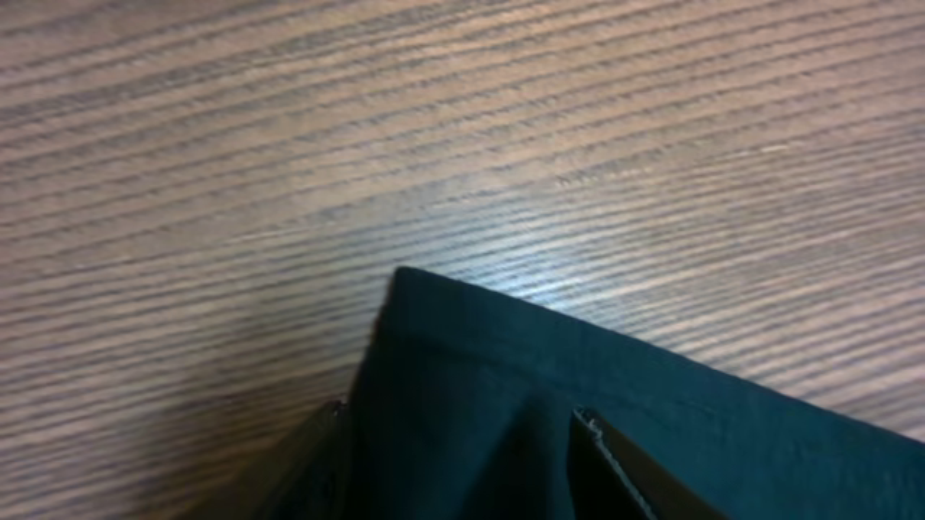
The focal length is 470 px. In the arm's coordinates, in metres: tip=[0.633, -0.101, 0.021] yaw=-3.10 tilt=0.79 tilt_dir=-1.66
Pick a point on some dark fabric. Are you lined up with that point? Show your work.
Dark fabric: at (483, 366)
Going straight down, the gripper lands at: (448, 425)
Error right in the picture ≈ 0.009 m
Error up in the picture ≈ 0.015 m
Picture right, in the arm's axes = (cos(yaw), sin(yaw)) = (cos(-3.10), sin(-3.10)) = (-0.999, -0.042)
Picture up, in the arm's axes = (-sin(yaw), cos(yaw)) = (0.042, -0.999)
Move = error right × picture right + error up × picture up = 0.009 × (-0.999, -0.042) + 0.015 × (0.042, -0.999) = (-0.008, -0.015) m
Goal = tip + move = (0.633, -0.101) + (-0.008, -0.015) = (0.625, -0.116) m
Length of the move = √((-0.008)² + (-0.015)²) = 0.017 m
Lined up (within 0.02 m)? 0.017 < 0.02, so yes
